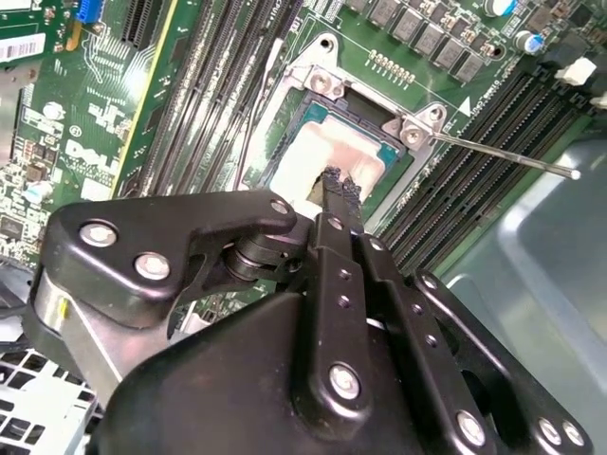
Operator: Depth of the surface at [100, 368] from the viewer?
Robot: 0.063 meters.
Operator: What is the distance between the camera and the cpu @ [318, 152]?
Robot: 0.166 meters.
Operator: is the surface at [561, 313] nearer to camera compared to the surface at [314, 369]
Robot: No.
Operator: which one is more distant the surface at [112, 315] or the surface at [328, 74]
Robot: The surface at [328, 74].
Operator: Kindly provide the distance between the surface at [561, 313] and the cpu @ [318, 152].
Robot: 0.116 meters.
